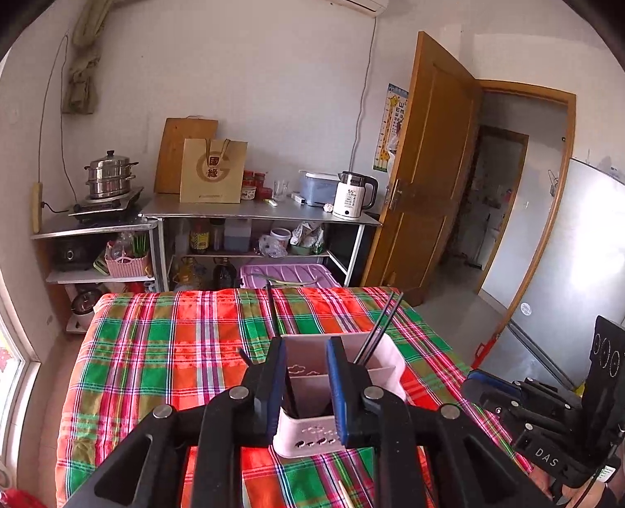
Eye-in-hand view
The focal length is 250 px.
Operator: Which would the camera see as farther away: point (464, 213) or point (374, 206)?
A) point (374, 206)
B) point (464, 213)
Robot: B
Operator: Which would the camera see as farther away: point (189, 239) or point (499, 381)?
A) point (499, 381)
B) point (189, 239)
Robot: B
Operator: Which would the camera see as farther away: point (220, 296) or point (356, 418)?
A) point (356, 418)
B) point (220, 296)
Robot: B
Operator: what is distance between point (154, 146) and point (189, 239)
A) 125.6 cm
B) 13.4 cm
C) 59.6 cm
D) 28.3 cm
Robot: C
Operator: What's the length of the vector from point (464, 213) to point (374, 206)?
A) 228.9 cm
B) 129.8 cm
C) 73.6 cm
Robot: A
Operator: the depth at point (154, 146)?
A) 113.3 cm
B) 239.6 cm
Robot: A
